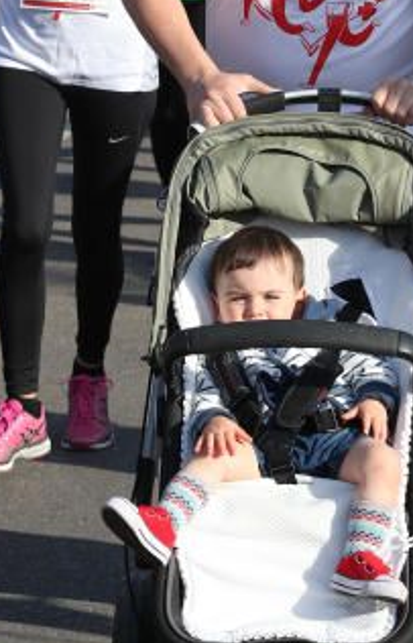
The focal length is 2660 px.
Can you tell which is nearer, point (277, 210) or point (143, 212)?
point (277, 210)

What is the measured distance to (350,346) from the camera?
5.04 m

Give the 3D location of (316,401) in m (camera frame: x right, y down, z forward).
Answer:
(0.21, 0.16, 5.21)

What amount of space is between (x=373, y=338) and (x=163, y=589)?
0.64 meters

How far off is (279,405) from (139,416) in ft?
9.23

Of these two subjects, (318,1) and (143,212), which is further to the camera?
(143,212)

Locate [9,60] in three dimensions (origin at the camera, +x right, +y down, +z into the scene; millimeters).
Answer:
(-551, -729, 7422)

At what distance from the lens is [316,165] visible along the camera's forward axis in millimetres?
5636

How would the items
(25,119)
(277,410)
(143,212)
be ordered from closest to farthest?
(277,410) → (25,119) → (143,212)

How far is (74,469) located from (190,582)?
2.62m

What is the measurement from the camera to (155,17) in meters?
5.87

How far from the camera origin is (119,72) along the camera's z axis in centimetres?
740

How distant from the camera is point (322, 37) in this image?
5862mm

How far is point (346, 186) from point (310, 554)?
3.27 ft

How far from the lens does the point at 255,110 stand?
5646mm

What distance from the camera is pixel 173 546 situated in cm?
489

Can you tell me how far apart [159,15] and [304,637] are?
1.70m

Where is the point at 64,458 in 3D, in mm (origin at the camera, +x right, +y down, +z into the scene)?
(-401, 387, 7544)

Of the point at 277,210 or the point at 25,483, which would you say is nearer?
the point at 277,210

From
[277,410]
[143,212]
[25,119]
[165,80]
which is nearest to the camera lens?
[277,410]

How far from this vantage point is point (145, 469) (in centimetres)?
528

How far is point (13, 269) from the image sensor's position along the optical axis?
7.37 m

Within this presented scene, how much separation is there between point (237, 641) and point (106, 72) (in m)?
2.94
